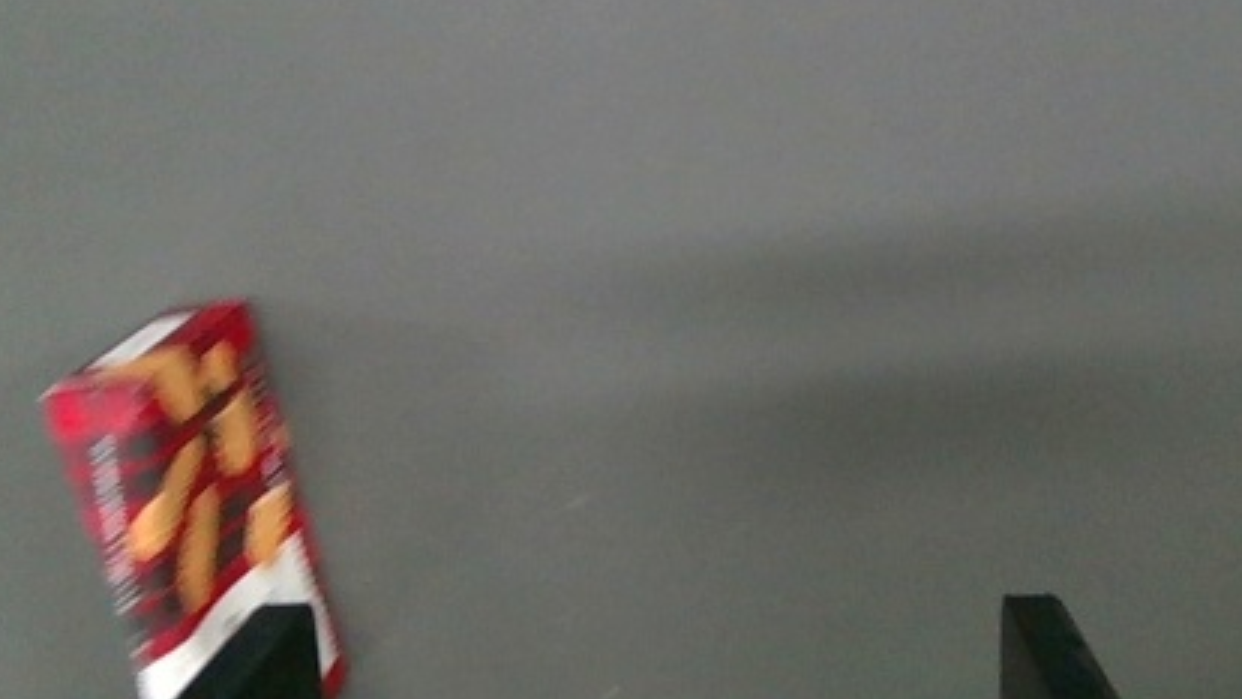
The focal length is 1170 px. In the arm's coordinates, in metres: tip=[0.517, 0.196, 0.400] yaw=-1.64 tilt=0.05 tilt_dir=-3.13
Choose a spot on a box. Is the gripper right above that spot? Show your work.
Box: at (187, 511)
Going straight down, the gripper lands at: (703, 169)
Error right in the image: about -0.226 m
Error up in the image: about -0.135 m
Image right, in the arm's axes = (cos(yaw), sin(yaw)) = (cos(-1.64), sin(-1.64)) = (-0.069, -0.998)
Image up, in the arm's axes = (-sin(yaw), cos(yaw)) = (0.998, -0.069)
Move = error right * image right + error up * image up = -0.226 * (-0.069, -0.998) + (-0.135) * (0.998, -0.069) = (-0.119, 0.235) m
Goal = tip + move = (0.517, 0.196) + (-0.119, 0.235) = (0.398, 0.431) m
Length of the move = sqrt((-0.119)^2 + 0.235^2) = 0.263 m
Lined up (within 0.02 m)? 0.263 >= 0.02, so no
